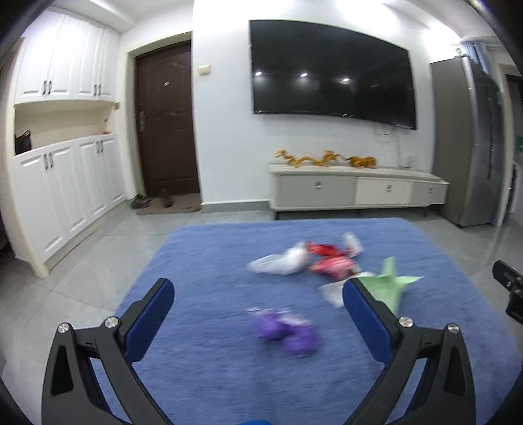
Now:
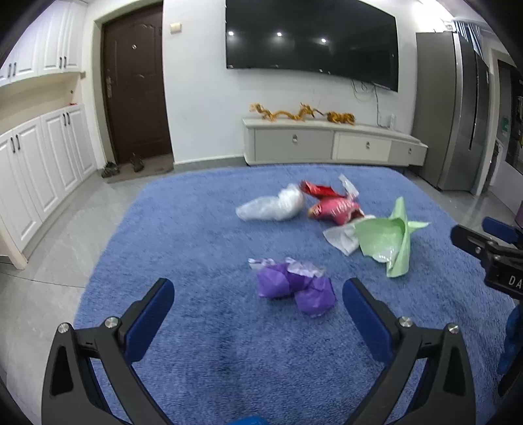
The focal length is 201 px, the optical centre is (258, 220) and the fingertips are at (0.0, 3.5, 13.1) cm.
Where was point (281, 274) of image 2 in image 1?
[275, 321]
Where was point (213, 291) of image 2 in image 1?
[221, 329]
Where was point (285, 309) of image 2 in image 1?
[276, 348]
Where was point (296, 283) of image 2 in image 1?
[285, 330]
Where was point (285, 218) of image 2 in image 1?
[290, 273]
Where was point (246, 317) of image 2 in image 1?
[244, 352]
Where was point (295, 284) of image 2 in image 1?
[286, 330]
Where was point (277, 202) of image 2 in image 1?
[283, 260]
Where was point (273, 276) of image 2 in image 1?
[269, 322]
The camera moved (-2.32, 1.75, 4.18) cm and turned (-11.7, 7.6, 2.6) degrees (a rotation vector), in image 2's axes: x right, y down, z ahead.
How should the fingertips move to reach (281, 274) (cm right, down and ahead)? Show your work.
In image 1: (275, 321)
Lens distortion: small
With the camera's turn undone = (275, 321) rotated by (11.7, -7.6, -2.6) degrees = (251, 273)
Disparity in x = 251 - 281 = -30 px
Pixels from centre = 251 - 258 = -7 px
Depth = (focal length · move right - pixels from centre · move ahead) / disparity = (201 · (-2.32) - (-7) · 4.18) / (-30) = (-466.32 - (-29.26)) / (-30) = -437.06 / (-30) = 14.6 cm
Right of the camera = (x - centre x) · depth / focal length = (281 - 258) · 14.6 / 201 = 1.7 cm
Down from the camera = (y - centre y) · depth / focal length = (274 - 220) · 14.6 / 201 = 3.9 cm
Offset = (right, down, depth) - fingertips = (1.7, 3.9, 14.6) - (0.0, 3.5, 13.1) = (1.7, 0.4, 1.5) cm
Between the fingers? maybe
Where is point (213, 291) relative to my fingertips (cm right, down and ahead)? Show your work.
In image 1: (221, 329)
Lens distortion: too large to triangulate
Depth by eye ≈ 16.8 cm
Right of the camera ≈ -4.0 cm
Down from the camera ≈ 6.3 cm
Offset = (right, down, depth) - fingertips = (-4.0, 6.3, 16.8) - (0.0, 3.5, 13.1) = (-4.0, 2.8, 3.7) cm
Between the fingers? no
